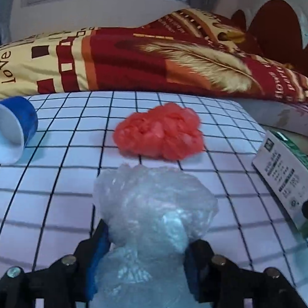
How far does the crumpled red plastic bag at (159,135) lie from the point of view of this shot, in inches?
7.7 inches
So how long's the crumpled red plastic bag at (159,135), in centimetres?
10.0 centimetres
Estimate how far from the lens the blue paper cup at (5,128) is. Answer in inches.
7.8 inches
